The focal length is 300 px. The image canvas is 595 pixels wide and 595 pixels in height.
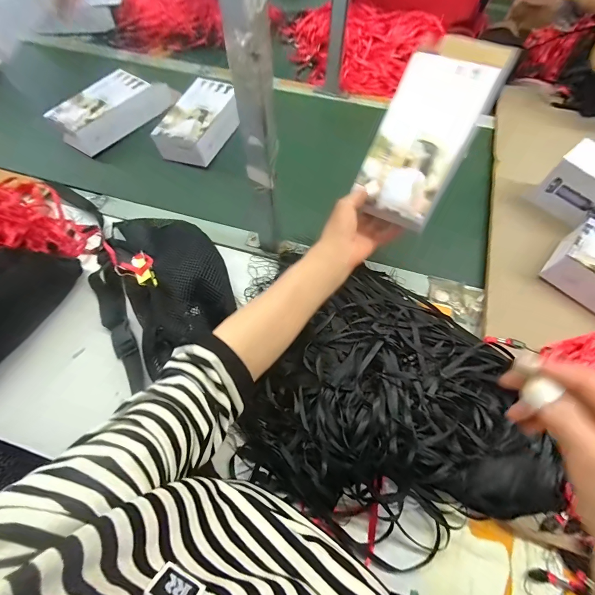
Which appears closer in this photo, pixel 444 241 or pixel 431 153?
pixel 431 153

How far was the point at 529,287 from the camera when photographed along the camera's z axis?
0.511 metres

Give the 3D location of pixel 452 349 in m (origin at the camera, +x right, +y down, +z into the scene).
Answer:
(0.202, 0.067, 0.396)

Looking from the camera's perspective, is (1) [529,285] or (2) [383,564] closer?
(2) [383,564]

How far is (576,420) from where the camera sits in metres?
0.193

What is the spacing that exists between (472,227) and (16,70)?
1.156 m

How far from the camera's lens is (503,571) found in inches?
12.78

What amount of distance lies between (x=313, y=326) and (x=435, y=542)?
0.891ft

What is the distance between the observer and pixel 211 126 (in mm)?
566

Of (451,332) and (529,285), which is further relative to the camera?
(529,285)

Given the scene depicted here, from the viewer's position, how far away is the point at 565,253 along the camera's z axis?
42.8 centimetres

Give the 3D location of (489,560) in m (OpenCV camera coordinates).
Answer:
(0.208, 0.285, 0.329)

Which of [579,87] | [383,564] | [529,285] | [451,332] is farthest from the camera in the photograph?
[579,87]

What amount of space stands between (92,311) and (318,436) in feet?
1.209

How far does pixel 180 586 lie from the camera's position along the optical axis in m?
0.173

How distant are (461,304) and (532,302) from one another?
0.157 metres

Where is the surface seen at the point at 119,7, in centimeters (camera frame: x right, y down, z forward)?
(-47.0, -76.3, 79.9)

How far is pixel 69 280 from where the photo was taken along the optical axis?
0.462m

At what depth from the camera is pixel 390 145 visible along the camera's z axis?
1.242 feet

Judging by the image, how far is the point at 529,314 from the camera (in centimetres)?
50.6

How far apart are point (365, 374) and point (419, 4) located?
3.240ft

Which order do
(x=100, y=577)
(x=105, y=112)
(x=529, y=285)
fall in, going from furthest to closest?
1. (x=105, y=112)
2. (x=529, y=285)
3. (x=100, y=577)

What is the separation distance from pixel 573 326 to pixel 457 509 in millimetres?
332
